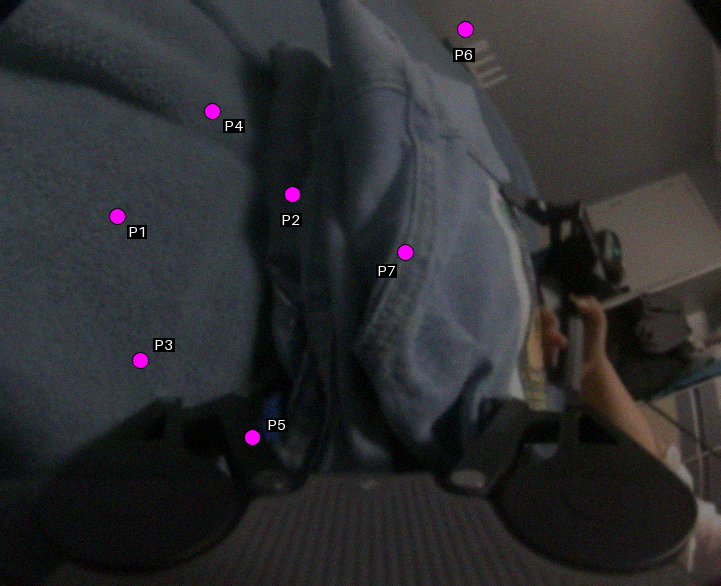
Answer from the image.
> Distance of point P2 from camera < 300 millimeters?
yes
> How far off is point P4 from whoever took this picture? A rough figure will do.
135 millimeters
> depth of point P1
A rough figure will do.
93 millimeters
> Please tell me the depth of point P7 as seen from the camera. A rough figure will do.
107 millimeters
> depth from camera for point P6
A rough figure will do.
1404 millimeters
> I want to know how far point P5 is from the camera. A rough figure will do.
75 millimeters
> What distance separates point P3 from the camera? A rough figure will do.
90 millimeters
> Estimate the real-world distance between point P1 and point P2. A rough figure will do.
83 millimeters
